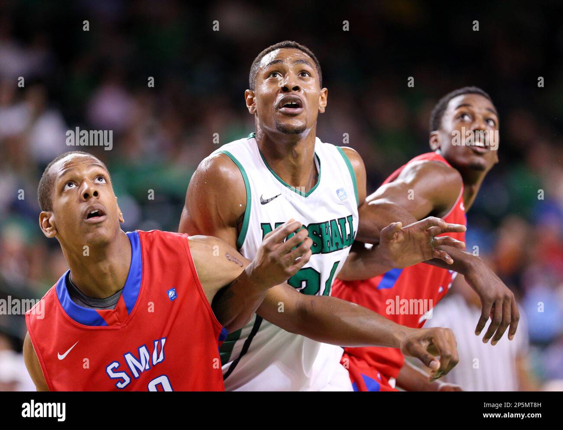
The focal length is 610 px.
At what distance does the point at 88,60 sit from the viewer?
16.1 feet

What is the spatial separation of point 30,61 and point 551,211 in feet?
14.2

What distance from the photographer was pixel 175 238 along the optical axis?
2.30 m

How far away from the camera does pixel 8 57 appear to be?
189 inches

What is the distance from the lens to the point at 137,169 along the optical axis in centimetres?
461

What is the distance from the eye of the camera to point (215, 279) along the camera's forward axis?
224 cm

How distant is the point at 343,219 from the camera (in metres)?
2.72

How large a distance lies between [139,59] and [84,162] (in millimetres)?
3016

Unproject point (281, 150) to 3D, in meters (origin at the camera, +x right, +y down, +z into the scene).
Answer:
(0.00, -0.28, 2.66)

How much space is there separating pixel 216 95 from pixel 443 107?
2041mm

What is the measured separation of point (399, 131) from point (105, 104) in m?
2.42

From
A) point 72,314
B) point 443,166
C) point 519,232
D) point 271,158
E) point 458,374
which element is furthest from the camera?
point 519,232

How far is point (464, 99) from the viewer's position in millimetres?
3537

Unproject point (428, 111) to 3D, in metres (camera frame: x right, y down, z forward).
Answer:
(1.23, -0.87, 5.10)

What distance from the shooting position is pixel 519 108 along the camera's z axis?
5.16 metres

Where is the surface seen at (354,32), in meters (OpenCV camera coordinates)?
(0.62, -1.54, 5.12)

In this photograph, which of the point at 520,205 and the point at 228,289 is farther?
the point at 520,205

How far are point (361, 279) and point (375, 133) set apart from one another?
87.9 inches

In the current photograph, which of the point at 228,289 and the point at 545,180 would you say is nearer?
the point at 228,289

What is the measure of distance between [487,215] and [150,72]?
300 centimetres

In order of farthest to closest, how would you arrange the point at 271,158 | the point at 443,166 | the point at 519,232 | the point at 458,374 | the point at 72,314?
the point at 519,232 > the point at 458,374 > the point at 443,166 > the point at 271,158 > the point at 72,314

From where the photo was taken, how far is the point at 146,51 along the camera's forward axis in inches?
198

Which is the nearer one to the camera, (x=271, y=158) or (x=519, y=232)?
(x=271, y=158)
